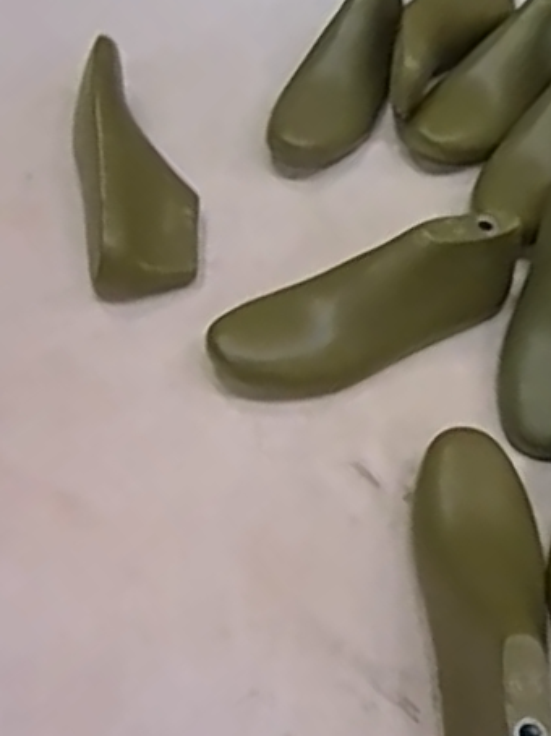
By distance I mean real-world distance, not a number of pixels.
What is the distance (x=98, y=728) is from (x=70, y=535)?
12.0 cm

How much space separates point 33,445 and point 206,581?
15.3cm

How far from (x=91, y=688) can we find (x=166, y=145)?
444mm

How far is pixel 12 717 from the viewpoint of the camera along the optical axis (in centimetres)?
52.6

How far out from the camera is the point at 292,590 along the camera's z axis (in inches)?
23.24

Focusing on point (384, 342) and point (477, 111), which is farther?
point (477, 111)

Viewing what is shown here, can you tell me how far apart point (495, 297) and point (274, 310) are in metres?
0.168

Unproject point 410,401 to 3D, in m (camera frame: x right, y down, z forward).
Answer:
(0.094, 0.023, 0.665)

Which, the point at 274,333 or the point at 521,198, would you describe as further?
the point at 521,198

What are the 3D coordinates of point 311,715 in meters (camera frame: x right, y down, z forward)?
(0.021, 0.203, 0.552)

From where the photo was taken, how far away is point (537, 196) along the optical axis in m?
0.774

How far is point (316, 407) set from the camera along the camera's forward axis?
669 millimetres

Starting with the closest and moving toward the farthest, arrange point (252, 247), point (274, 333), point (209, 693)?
point (209, 693)
point (274, 333)
point (252, 247)

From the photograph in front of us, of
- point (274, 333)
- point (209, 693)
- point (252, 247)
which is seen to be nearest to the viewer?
point (209, 693)

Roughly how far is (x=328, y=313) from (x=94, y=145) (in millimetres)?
221

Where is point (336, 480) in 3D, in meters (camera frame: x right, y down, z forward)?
(0.040, 0.076, 0.637)

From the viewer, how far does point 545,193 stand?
0.749m

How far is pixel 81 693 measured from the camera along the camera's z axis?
0.535m

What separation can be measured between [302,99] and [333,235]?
12.9cm

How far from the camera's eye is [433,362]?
2.243 feet

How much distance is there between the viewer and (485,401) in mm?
669

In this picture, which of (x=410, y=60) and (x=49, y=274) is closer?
(x=49, y=274)

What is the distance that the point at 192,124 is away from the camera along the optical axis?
80.7 cm
